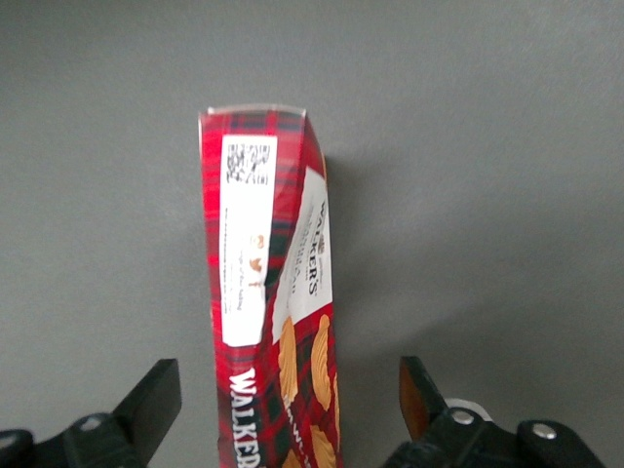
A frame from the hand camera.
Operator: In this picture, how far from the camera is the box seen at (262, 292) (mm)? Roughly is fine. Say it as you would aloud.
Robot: One hundred twenty-seven millimetres.
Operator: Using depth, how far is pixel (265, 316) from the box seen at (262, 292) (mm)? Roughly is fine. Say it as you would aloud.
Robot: Eight millimetres.
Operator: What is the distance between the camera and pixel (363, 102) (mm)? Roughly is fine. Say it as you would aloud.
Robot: Two hundred twenty-nine millimetres.
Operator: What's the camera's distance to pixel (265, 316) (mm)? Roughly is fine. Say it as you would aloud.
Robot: One hundred twenty-eight millimetres.
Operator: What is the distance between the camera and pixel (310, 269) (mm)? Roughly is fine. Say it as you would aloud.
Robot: One hundred ninety-three millimetres.
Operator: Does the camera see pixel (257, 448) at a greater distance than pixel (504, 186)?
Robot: No.
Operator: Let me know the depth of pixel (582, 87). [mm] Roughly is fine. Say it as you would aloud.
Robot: Two hundred seventeen millimetres.
